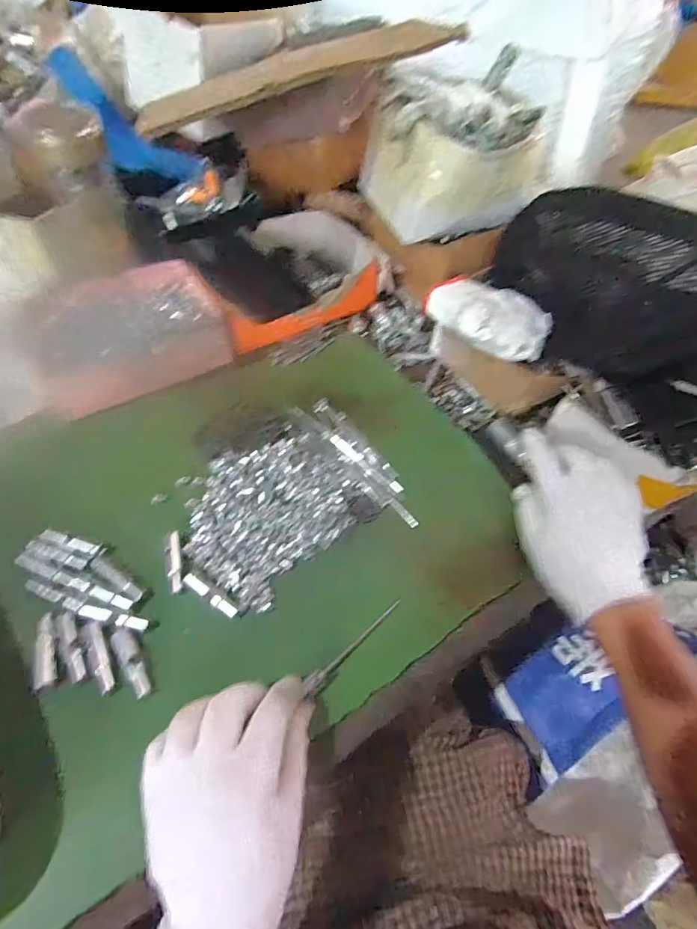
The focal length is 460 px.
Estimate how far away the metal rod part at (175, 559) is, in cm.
36.7
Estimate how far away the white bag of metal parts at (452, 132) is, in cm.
44.9
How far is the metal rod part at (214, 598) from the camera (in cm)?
35.2
